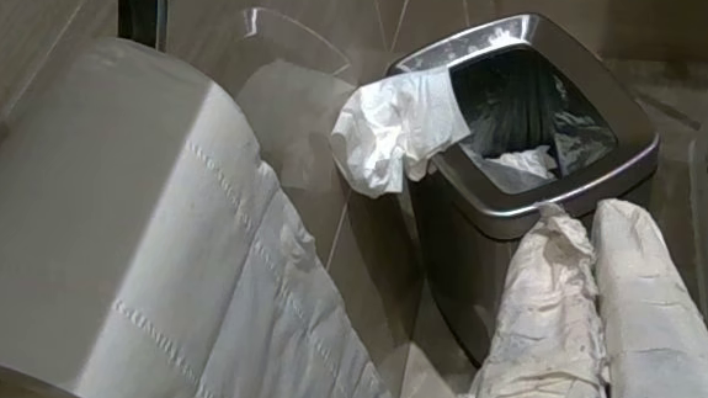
So how far is point x=92, y=297 from point x=704, y=51, in centimetres? 107.8
Which one is more distant from the lens: point x=269, y=200 or point x=92, y=297? point x=269, y=200
I'm trying to tell which is farther from the camera, point x=463, y=285 or point x=704, y=51. point x=704, y=51
Say the depth of point x=418, y=378. Answer in centimetres. 85.9
Of point x=373, y=24 and point x=656, y=74, which is a longer way from the camera? point x=656, y=74
What is the Euclidean distance between point x=269, y=200 and point x=656, y=74, in centimetres? 99.7
